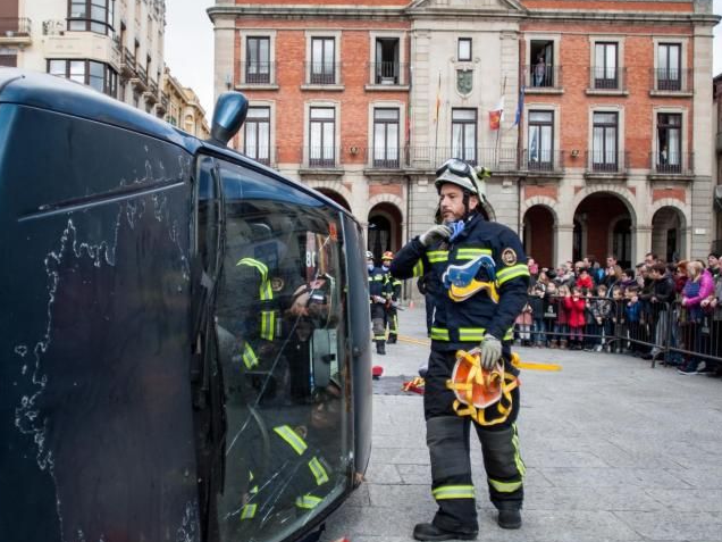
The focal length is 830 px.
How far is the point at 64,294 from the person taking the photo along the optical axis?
201 cm

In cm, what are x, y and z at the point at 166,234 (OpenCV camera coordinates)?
(-57, -11, 241)

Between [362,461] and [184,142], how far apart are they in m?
2.42

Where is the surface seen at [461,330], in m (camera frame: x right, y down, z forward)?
(0.52, 0.31, 4.34)

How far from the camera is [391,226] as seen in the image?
41653mm

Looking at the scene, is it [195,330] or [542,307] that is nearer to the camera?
[195,330]

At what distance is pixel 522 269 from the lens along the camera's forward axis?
14.3 ft

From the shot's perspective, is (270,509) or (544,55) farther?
(544,55)

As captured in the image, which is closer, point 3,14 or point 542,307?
point 542,307

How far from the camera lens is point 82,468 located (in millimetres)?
2034

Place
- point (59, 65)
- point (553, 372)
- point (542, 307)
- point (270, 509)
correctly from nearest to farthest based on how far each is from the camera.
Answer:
point (270, 509), point (553, 372), point (542, 307), point (59, 65)

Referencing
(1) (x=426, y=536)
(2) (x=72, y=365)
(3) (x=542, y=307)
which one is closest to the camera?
(2) (x=72, y=365)

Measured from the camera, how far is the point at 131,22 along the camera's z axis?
41.7 meters

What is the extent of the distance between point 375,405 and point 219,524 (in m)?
6.04

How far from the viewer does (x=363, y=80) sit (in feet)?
128

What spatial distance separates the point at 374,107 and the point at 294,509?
120ft

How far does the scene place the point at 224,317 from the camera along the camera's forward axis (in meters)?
2.81

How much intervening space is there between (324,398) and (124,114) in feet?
6.43

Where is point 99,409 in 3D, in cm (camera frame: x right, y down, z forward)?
(-67, 36, 210)

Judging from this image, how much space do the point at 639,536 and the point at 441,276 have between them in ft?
5.50

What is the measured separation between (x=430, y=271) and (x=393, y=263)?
209mm

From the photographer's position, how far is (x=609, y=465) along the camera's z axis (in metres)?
6.03

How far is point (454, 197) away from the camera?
441 centimetres
